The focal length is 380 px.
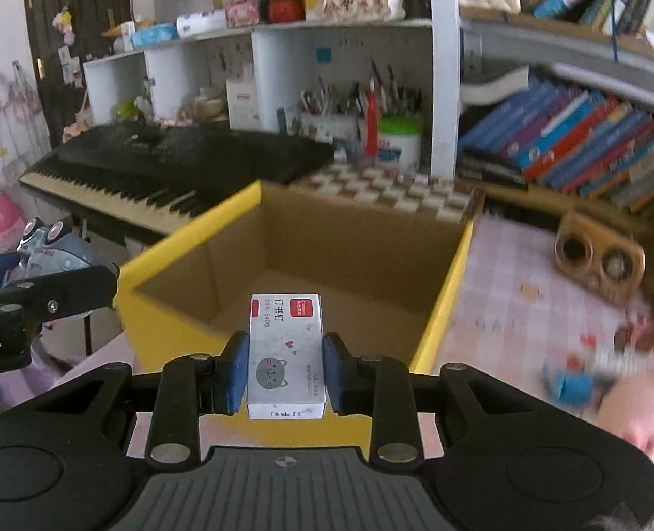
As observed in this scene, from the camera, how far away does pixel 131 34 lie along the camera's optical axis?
2.888ft

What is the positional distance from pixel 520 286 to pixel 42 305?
477 millimetres

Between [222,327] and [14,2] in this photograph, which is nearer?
[222,327]

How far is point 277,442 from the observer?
0.262 m

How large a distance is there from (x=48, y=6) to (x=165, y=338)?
2207mm

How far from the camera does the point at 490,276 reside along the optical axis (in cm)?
46.0

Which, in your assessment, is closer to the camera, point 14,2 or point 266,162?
point 266,162

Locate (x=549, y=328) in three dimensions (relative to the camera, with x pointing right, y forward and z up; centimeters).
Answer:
(24.9, 37.6, -7.2)

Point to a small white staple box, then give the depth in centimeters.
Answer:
[285,356], 13.0 centimeters

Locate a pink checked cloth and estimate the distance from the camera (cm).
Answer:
(515,268), 47.2 cm

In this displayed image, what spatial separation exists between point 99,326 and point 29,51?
5.713ft

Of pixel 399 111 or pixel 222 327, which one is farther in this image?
pixel 399 111

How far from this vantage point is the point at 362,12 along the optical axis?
0.510 metres

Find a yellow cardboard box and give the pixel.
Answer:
(445, 314)

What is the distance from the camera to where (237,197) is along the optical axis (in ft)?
1.279

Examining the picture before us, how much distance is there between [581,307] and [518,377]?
0.524ft

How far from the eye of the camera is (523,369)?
333 mm

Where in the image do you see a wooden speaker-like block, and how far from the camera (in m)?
[601, 260], 0.393 m

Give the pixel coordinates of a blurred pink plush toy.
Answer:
(650, 402)

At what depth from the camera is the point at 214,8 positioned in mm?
870

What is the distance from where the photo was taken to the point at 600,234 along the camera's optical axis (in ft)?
1.269

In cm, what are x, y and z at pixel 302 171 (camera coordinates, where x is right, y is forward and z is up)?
(-4.0, 65.0, 16.1)
